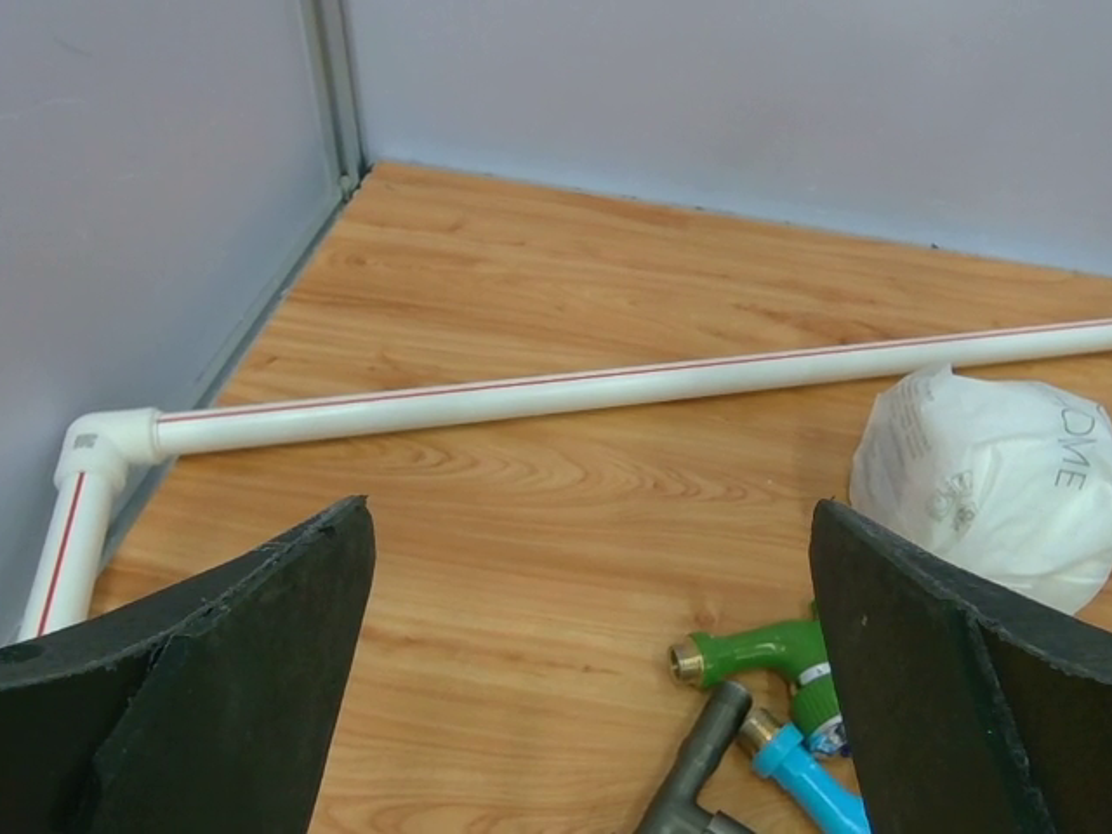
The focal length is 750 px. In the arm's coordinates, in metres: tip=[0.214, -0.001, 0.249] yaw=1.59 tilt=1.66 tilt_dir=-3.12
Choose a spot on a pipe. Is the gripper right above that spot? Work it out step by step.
Pipe: at (787, 774)
Going straight down, the gripper lands: below the image
Offset right in the image ≈ 0.108 m
Offset up in the image ≈ 0.029 m
Image right, in the arm's axes = (cos(yaw), sin(yaw)) = (cos(1.59), sin(1.59)) = (-0.019, 1.000)
Image up, in the arm's axes = (-sin(yaw), cos(yaw)) = (-1.000, -0.019)
Move = offset right × image right + offset up × image up = 0.108 × (-0.019, 1.000) + 0.029 × (-1.000, -0.019) = (-0.031, 0.107) m
Target = tip + move = (0.214, -0.001) + (-0.031, 0.107) = (0.183, 0.106) m
Length of the move = √((-0.031)² + 0.107²) = 0.111 m
Lined up (within 0.02 m)? 0.111 ≥ 0.02, so no
